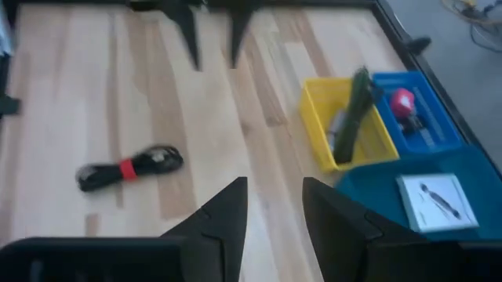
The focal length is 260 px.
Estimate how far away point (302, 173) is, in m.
0.397
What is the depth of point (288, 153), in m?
0.407
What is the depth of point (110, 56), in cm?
41.8
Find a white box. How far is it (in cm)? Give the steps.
Pixel: (438, 210)
Edges: (434, 174), (440, 230)
Span in pixels = √((440 − 434)² + (230 − 174)²) = 56 px
Actual span ≈ 9.0 cm
Distance = focal length × actual span ÷ span in pixels = 260 × 9.0 ÷ 56 = 41.8 cm
